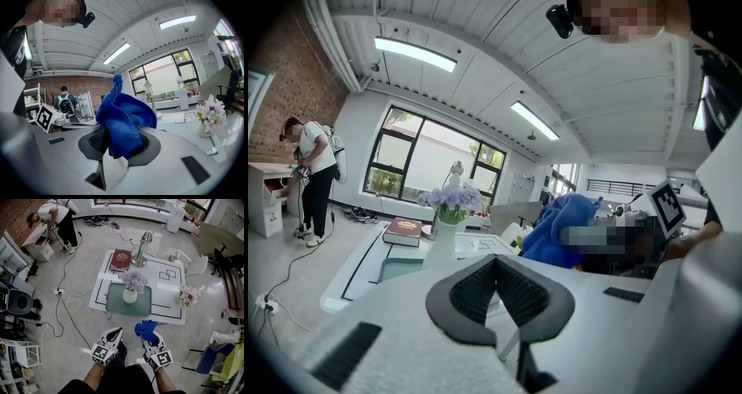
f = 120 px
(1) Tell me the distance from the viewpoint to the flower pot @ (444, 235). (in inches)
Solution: 12 in.
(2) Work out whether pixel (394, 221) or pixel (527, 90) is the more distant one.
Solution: Pixel (527, 90).
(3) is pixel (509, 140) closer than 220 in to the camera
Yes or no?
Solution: Yes.
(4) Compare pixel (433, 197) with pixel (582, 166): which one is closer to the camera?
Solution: Pixel (433, 197).
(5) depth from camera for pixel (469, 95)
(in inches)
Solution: 78 in.
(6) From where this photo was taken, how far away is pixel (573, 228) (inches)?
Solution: 5 in.
